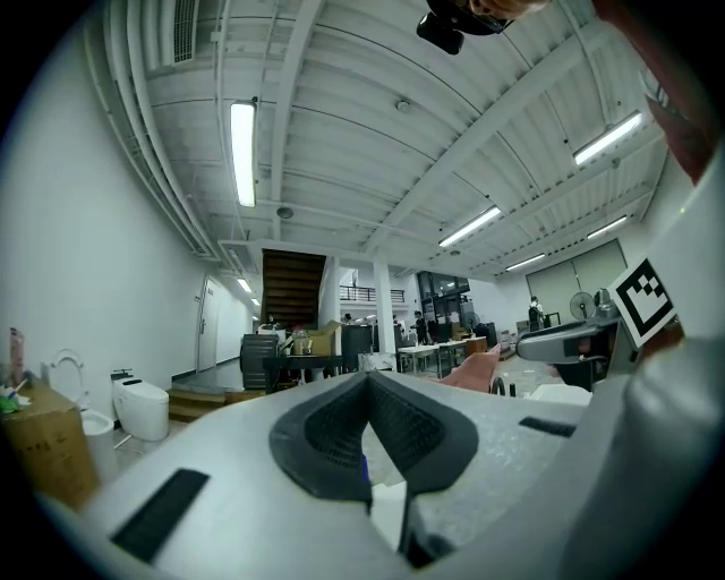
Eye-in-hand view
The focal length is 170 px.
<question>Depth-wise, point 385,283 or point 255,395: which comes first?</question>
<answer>point 255,395</answer>
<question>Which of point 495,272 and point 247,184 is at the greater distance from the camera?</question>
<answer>point 495,272</answer>
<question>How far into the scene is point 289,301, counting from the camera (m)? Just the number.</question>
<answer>4.08</answer>
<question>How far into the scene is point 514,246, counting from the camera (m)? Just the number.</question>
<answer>3.62</answer>
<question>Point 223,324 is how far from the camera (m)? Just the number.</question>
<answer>4.09</answer>
